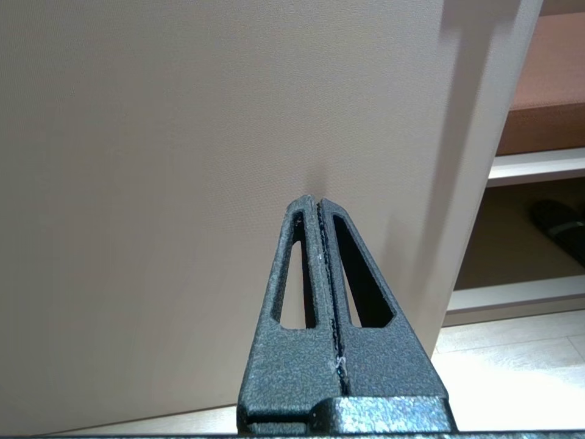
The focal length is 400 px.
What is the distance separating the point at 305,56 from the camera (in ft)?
1.27

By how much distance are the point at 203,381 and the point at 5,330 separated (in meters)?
0.35

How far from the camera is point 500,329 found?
2.930 ft

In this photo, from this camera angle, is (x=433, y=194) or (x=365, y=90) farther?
(x=433, y=194)

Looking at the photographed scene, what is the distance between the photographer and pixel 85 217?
470mm

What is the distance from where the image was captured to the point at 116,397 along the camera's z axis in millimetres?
752

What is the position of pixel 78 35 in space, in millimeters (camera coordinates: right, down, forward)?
(-191, -164, 347)

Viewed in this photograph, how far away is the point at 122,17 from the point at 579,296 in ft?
3.36

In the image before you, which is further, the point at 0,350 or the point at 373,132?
the point at 0,350

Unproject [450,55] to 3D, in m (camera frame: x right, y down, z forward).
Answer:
(0.160, -0.167, 0.407)

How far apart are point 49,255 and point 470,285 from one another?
83.6cm

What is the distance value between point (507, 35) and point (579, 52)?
1.578 ft

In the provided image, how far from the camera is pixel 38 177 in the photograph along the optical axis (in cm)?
42.7

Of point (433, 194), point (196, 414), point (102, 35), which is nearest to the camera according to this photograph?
point (102, 35)

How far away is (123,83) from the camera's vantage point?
14.89 inches

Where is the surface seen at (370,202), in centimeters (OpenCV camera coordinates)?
(10.1, -2.3, 51.8)

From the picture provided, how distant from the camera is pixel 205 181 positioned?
46.2 cm

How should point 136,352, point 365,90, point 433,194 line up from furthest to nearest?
point 136,352 > point 433,194 > point 365,90

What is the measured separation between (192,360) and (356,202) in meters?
0.42

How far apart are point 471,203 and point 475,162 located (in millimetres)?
69

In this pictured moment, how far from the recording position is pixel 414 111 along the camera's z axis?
1.449ft

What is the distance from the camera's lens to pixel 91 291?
1.814ft

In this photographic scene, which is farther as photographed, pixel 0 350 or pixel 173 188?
pixel 0 350
